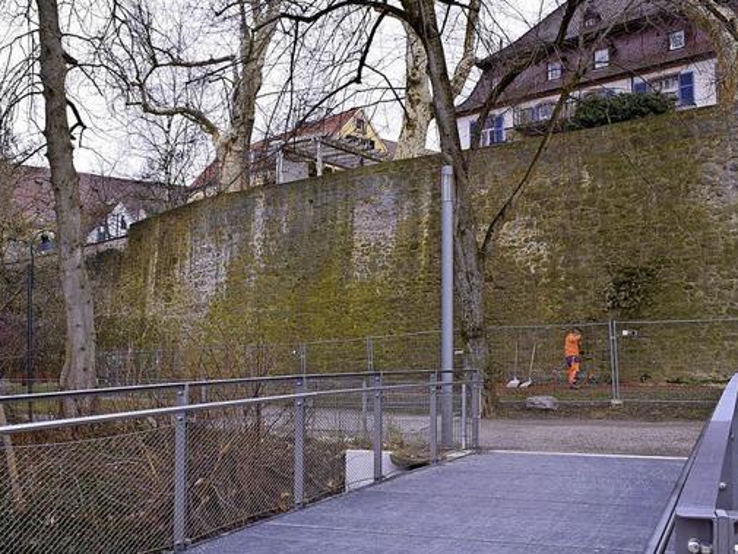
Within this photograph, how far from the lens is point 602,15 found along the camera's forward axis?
53.9 ft

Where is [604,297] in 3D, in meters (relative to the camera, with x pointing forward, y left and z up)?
(18.08, -4.68, -0.41)

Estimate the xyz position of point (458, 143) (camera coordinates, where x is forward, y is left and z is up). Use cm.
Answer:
(1428, -140, 210)

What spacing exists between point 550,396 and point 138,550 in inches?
452

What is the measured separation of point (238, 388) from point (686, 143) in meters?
11.5

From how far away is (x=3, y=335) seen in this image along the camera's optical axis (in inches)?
948

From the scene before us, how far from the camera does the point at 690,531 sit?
180 cm

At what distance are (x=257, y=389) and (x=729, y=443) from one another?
250 inches

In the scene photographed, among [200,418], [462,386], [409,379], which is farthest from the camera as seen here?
[409,379]

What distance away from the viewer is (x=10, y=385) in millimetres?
15812

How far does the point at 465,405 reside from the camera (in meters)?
9.55

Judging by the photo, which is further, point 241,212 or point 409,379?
point 241,212

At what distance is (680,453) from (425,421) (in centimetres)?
313

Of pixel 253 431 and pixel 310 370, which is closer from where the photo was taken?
pixel 253 431

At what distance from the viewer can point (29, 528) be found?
4.56 m

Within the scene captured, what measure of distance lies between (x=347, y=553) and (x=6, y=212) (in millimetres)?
15685

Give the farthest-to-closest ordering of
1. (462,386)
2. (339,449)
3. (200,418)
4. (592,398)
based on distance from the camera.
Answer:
(592,398) > (462,386) > (339,449) > (200,418)

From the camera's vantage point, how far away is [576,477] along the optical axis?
771 centimetres

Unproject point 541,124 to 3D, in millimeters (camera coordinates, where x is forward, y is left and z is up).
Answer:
(25280, -4795, 4230)

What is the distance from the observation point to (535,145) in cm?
1948

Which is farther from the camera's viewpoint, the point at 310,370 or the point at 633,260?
the point at 310,370

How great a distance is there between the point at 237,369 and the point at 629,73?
316 inches

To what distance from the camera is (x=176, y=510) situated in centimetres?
518
